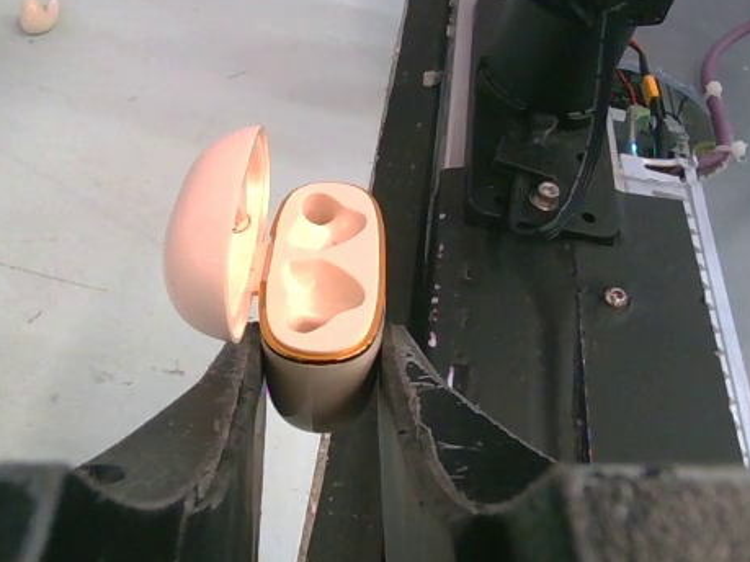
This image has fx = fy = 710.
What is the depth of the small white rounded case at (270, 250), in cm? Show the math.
True size: about 4.7 cm
Edges: (189, 170), (376, 354)
Size in the image = sqrt((376 - 189)^2 + (354 - 170)^2) = 262 px
Distance from the camera = focal length * true size / size in the image = 710 * 4.7 / 262 = 12.7 cm
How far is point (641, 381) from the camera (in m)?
0.269
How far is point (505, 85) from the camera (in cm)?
34.6
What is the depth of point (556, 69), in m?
0.323
